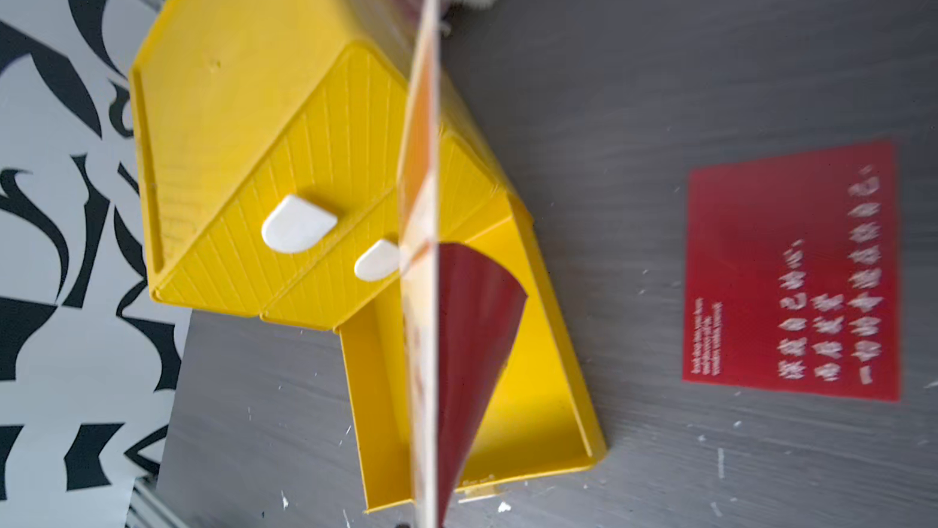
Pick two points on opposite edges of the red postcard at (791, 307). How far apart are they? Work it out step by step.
Real span: about 13.7 cm
Edges: (791, 156), (791, 391)
Span in pixels = 391 - 156 = 235 px
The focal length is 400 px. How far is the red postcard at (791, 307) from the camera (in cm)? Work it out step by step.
Depth = focal length * real span / span in pixels = 400 * 13.7 / 235 = 23.3 cm
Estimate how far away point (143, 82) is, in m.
0.31
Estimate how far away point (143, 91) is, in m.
0.30
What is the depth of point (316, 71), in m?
0.17
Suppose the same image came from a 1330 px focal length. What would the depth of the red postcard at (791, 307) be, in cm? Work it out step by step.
Depth = focal length * real span / span in pixels = 1330 * 13.7 / 235 = 77.5 cm
